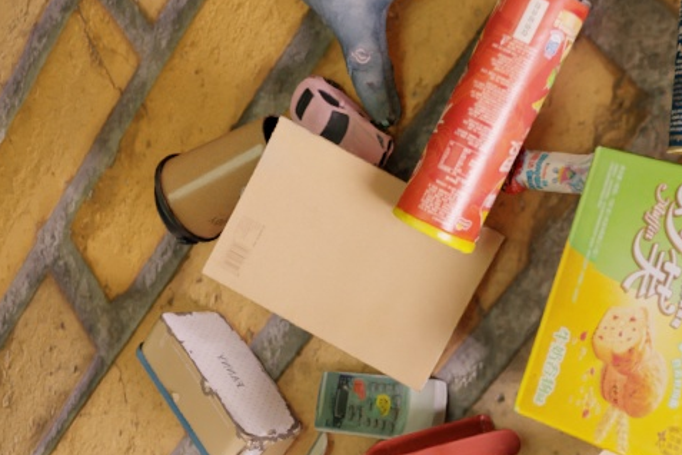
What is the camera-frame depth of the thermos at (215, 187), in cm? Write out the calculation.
Edges: (261, 117), (195, 243)
Physical size across the view ≈ 13.4 cm
Apparent size = √((261 − 195)² + (243 − 117)²) = 142 px
Focal length ≈ 1310 px
Depth = focal length × physical size / apparent size = 1310 × 13.4 / 142 = 123.6 cm
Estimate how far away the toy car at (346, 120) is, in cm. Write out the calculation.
Edges: (292, 93), (393, 145)
Physical size across the view ≈ 10.2 cm
Apparent size = √((393 − 292)² + (145 − 93)²) = 114 px
Depth = focal length × physical size / apparent size = 1310 × 10.2 / 114 = 117.2 cm
